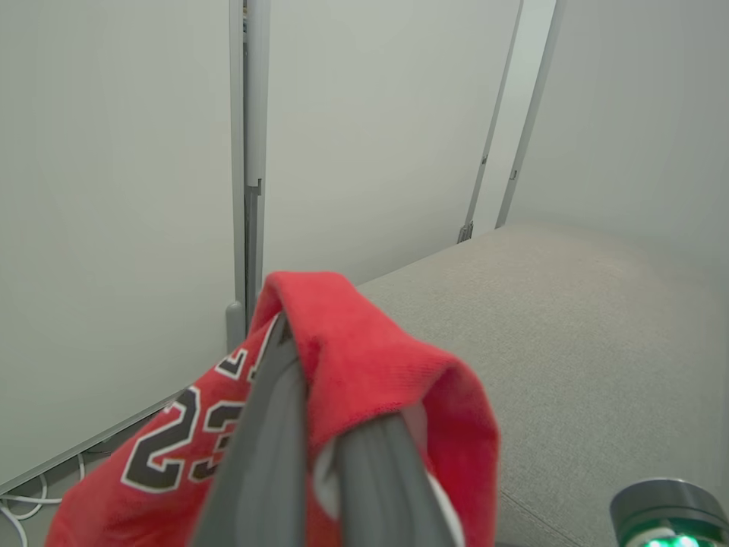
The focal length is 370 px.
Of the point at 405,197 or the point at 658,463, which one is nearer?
the point at 658,463

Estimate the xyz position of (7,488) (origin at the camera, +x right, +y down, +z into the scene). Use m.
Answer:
(-0.573, 0.351, 0.532)

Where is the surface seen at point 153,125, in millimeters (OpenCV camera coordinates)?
(-317, -223, 522)

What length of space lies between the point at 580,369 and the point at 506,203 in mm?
1041

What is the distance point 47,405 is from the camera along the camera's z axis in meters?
0.54

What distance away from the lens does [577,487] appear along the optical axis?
0.37m

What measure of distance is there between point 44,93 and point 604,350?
0.82m

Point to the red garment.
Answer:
[162, 472]

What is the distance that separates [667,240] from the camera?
116.8cm

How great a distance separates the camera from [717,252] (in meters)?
1.10

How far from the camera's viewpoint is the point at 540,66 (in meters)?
1.24

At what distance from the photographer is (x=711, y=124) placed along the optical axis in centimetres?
103.0

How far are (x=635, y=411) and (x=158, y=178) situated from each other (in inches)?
28.51

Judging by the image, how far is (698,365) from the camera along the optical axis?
0.58 metres

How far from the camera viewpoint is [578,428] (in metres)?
0.43

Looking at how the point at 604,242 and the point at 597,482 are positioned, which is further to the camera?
the point at 604,242

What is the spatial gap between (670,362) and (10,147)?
927 mm

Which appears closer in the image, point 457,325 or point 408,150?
point 457,325
